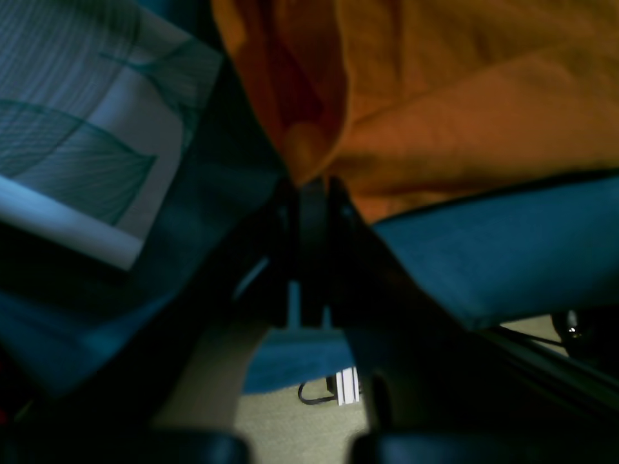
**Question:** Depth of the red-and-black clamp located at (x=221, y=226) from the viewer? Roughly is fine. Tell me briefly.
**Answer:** No red-and-black clamp in view, so I can't say.

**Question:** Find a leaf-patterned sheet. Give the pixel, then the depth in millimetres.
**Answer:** (x=51, y=129), 146 millimeters

